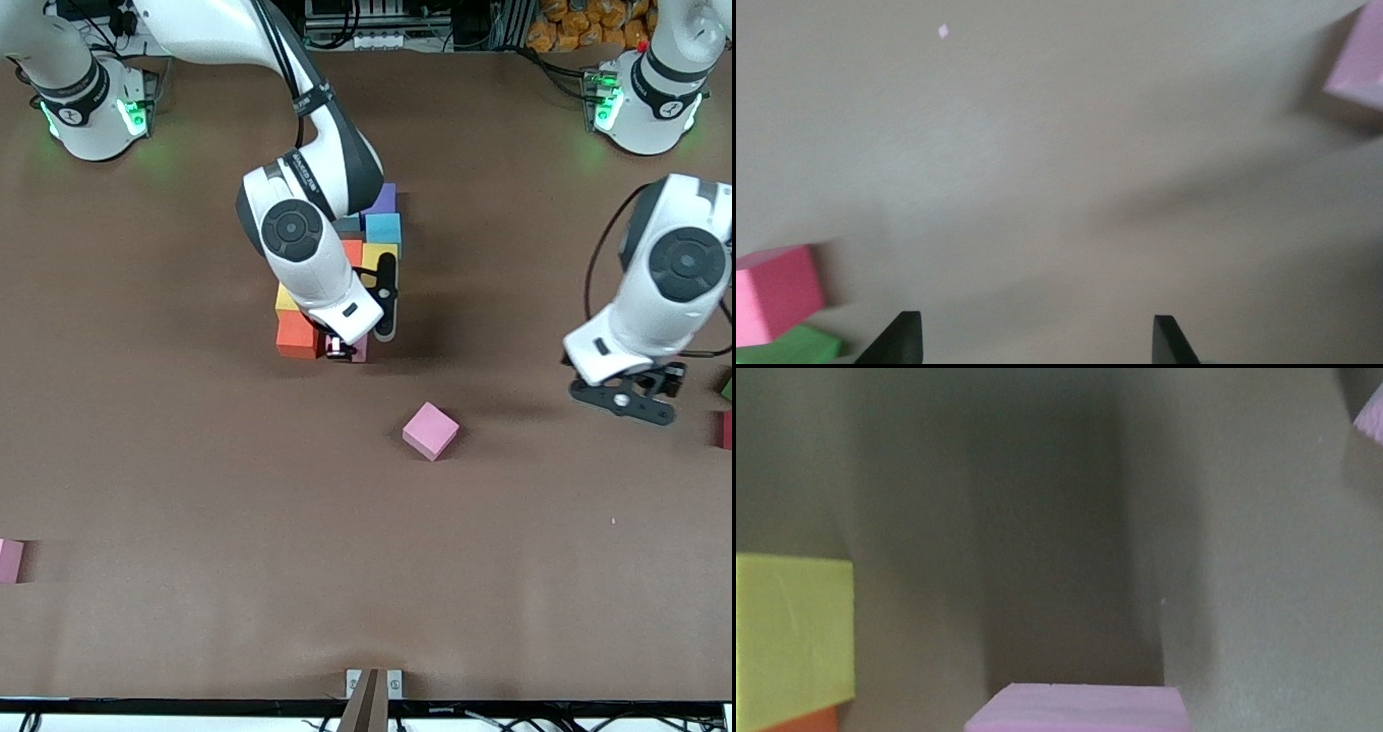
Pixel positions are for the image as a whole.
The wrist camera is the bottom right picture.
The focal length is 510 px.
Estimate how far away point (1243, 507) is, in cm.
21.2
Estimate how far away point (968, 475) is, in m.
0.220
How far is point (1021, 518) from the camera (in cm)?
21.9
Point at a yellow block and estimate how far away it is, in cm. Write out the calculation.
Location: (765, 641)
Edges: (774, 555), (774, 725)
Apparent size = 725 - 555 = 170 px
True size ≈ 6.0 cm
Depth = focal length * true size / apparent size = 510 * 6.0 / 170 = 18.0 cm
